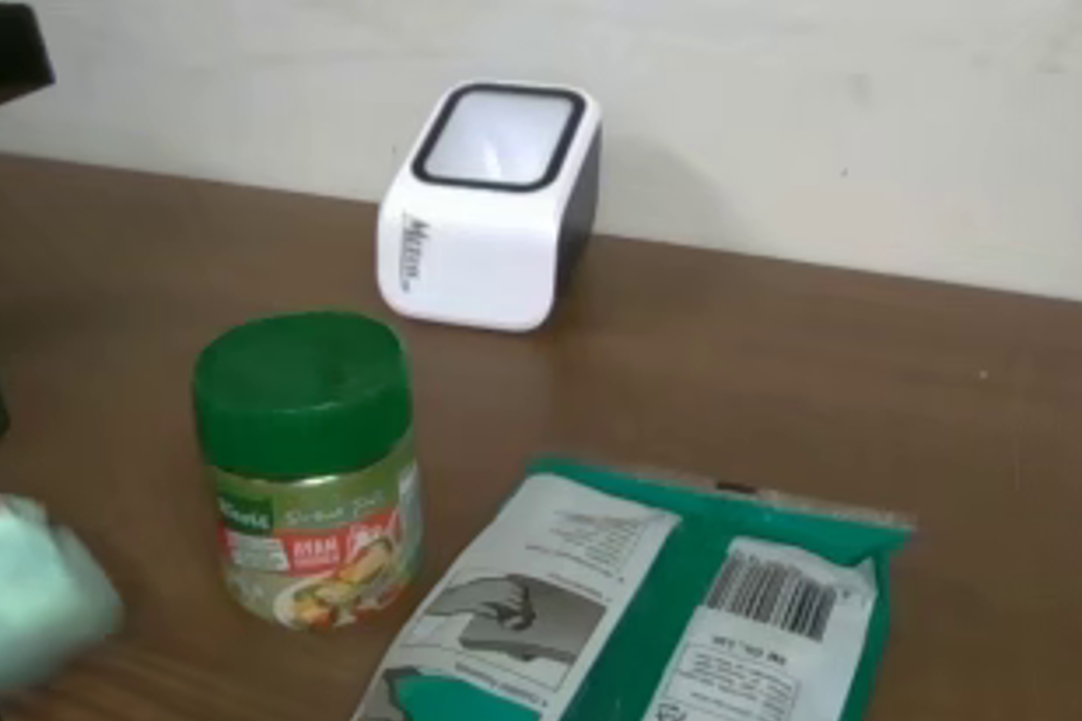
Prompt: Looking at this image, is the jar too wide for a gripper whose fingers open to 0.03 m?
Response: Yep

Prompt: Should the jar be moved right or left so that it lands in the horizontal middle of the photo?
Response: Right

